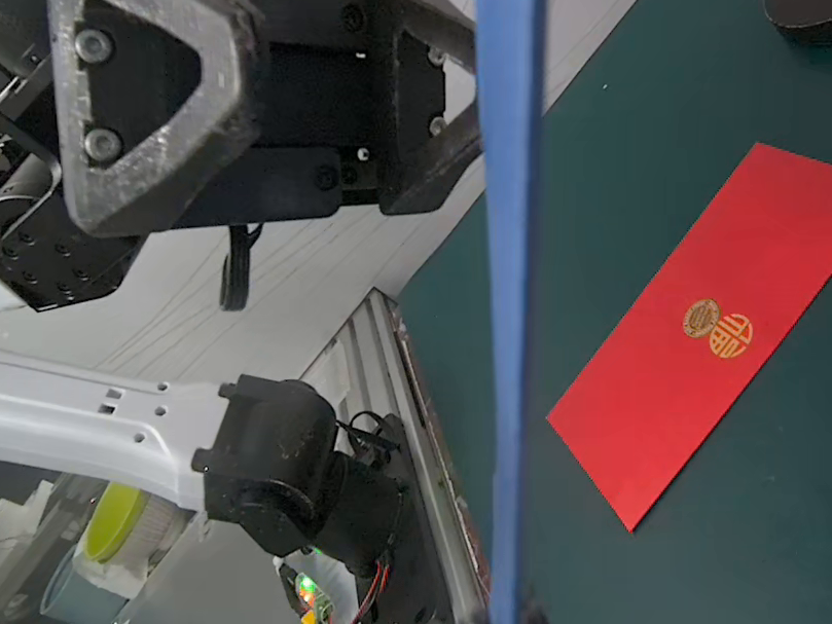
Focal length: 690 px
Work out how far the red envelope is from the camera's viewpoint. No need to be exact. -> 0.38 m.
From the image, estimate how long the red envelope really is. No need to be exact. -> 0.20 m.
